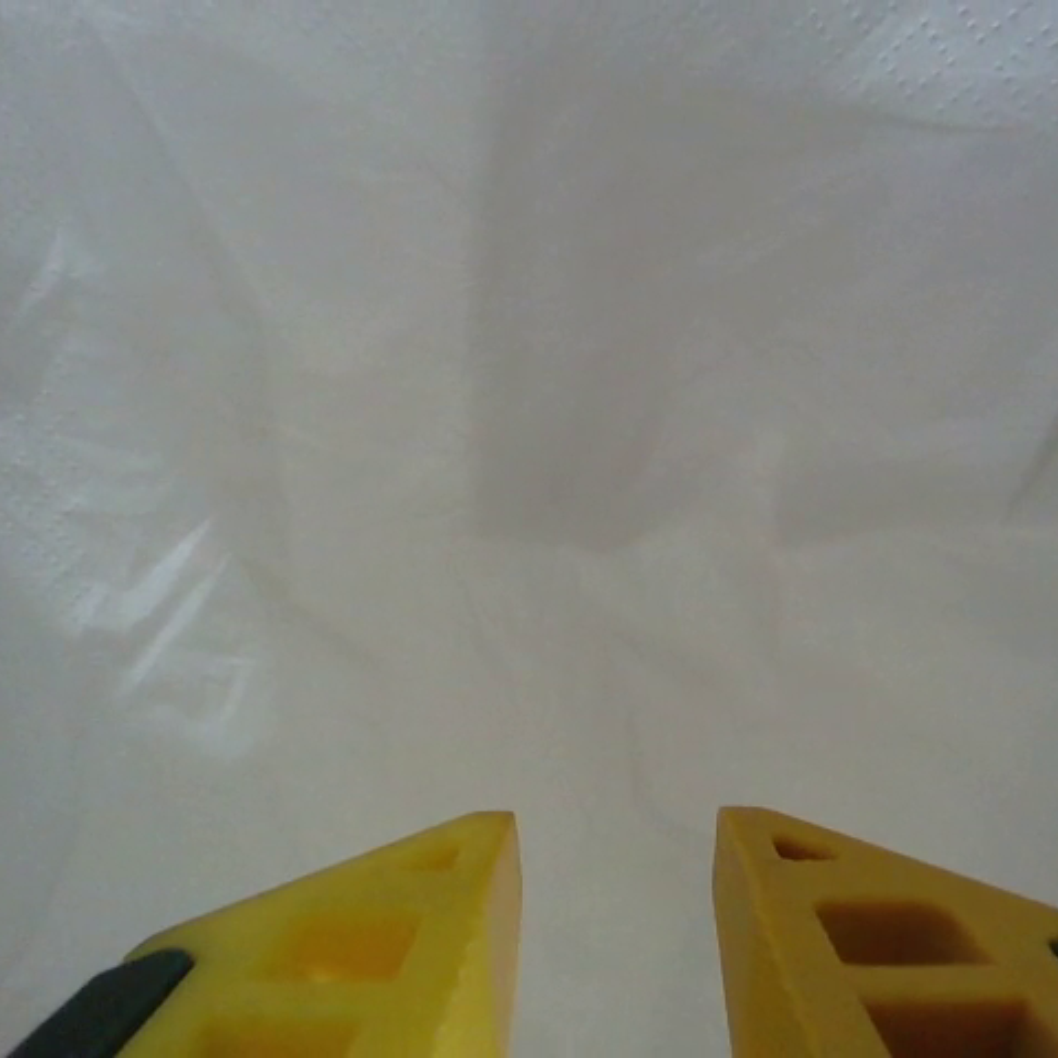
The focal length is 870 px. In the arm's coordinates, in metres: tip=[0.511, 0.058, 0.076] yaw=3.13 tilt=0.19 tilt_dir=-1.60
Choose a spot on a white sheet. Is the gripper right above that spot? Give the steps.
White sheet: at (607, 419)
Where the gripper would land: (612, 740)
Gap right in the picture ≈ 0.000 m
Gap up in the picture ≈ 0.044 m
Picture right, in the arm's axes = (cos(yaw), sin(yaw)) = (cos(3.13), sin(3.13)) = (-1.000, 0.012)
Picture up, in the arm's axes = (-sin(yaw), cos(yaw)) = (-0.012, -1.000)
Move = gap right · picture right + gap up · picture up = 0.000 · (-1.000, 0.012) + 0.044 · (-0.012, -1.000) = (-0.001, -0.044) m
Target = tip + move = (0.511, 0.058) + (-0.001, -0.044) = (0.510, 0.014) m
Length of the move = √((-0.001)² + (-0.044)²) = 0.044 m
Lined up (within 0.02 m)? 0.044 ≥ 0.02, so no
